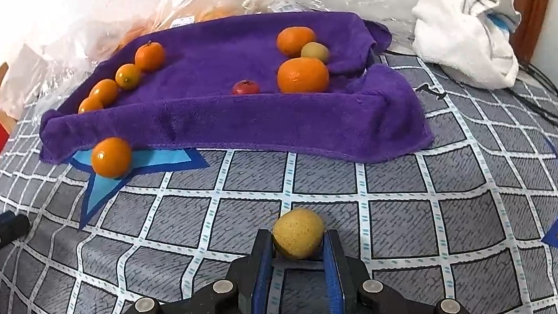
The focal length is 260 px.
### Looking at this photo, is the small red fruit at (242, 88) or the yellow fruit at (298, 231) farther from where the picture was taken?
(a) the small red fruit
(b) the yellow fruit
a

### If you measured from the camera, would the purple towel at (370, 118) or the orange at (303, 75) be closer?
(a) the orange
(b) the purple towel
b

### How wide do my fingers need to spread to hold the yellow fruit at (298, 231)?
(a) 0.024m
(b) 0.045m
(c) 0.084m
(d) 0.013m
a

